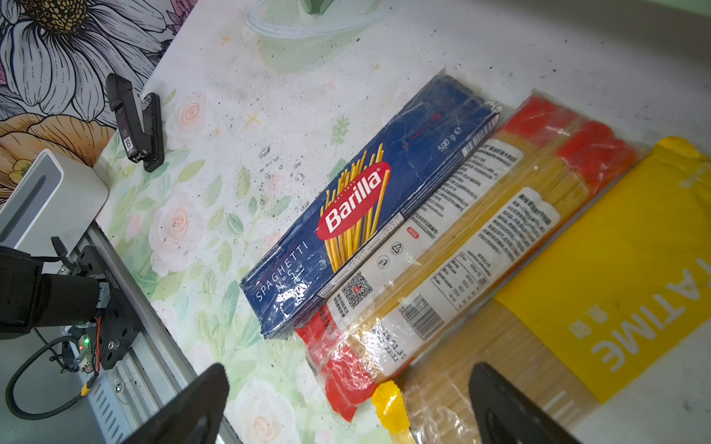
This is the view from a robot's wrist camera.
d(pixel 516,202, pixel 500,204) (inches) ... 0.4
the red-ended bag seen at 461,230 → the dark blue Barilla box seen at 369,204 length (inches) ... 2.9
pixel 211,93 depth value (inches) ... 15.6
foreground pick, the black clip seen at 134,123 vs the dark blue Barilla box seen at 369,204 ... dark blue Barilla box
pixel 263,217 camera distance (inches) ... 11.8
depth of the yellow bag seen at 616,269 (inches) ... 6.0
